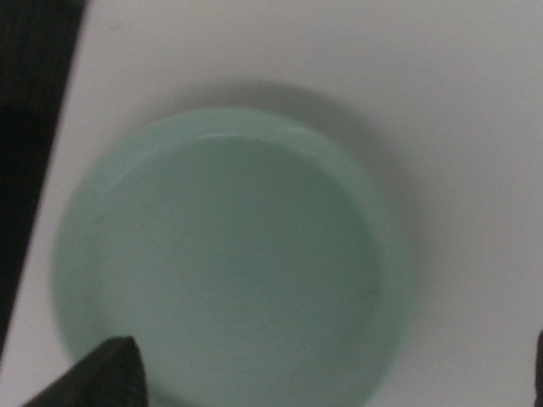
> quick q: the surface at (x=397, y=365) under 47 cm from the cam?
Yes
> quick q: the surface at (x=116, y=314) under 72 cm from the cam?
Yes
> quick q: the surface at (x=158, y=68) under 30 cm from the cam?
No
